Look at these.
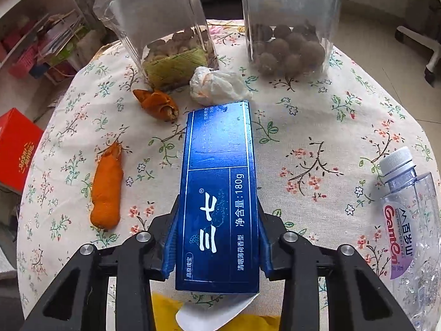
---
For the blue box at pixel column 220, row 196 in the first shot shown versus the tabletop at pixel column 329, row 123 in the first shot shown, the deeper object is the tabletop.
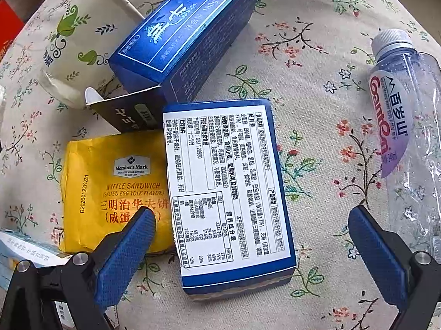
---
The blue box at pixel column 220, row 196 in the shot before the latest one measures 3.9 centimeters across.
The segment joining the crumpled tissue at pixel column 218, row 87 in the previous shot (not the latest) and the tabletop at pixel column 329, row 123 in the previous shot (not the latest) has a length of 10.8 centimeters.
